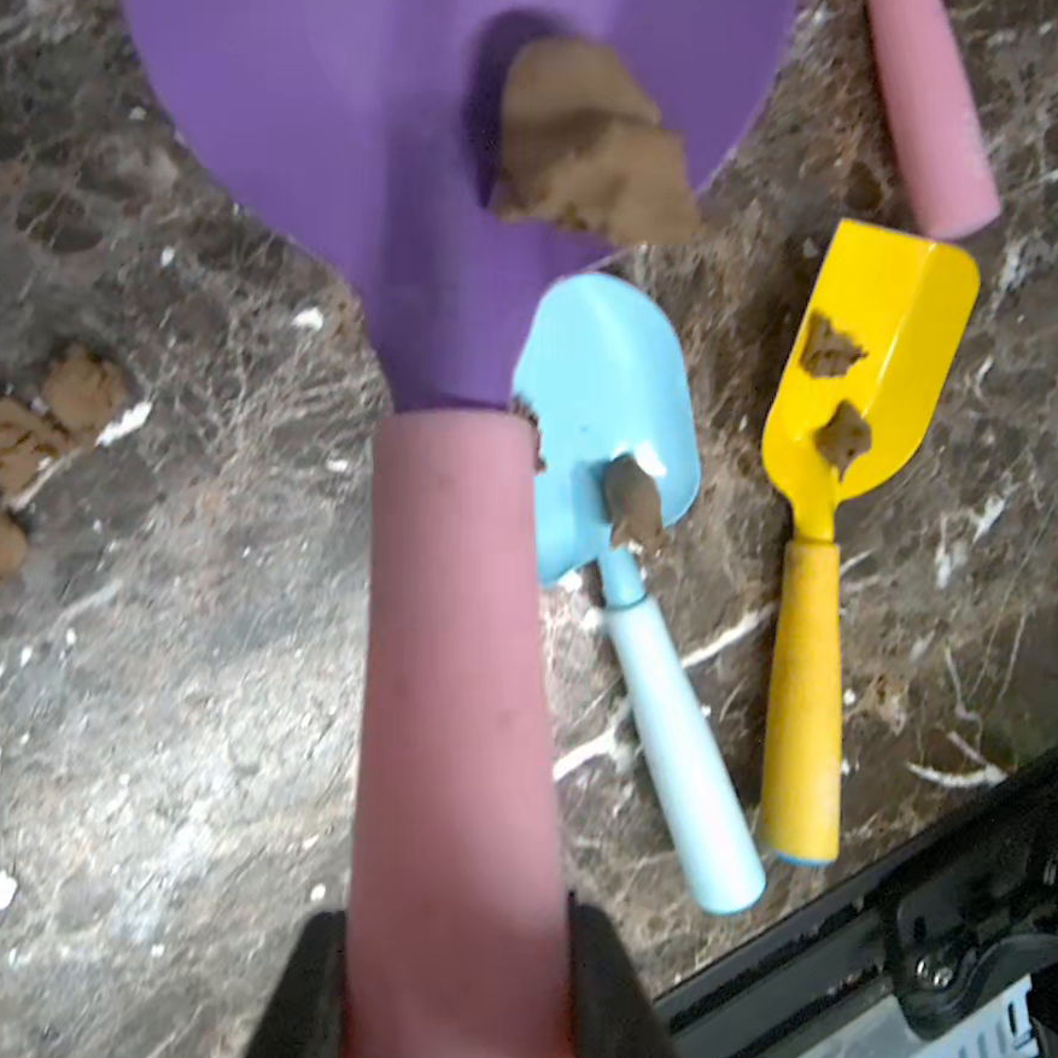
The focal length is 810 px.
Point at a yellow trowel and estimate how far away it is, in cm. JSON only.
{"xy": [882, 327], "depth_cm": 28.0}
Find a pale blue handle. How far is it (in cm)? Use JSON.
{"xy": [672, 729], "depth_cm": 26.3}
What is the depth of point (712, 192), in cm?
27.0
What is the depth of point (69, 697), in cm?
22.3
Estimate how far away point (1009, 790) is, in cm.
34.8
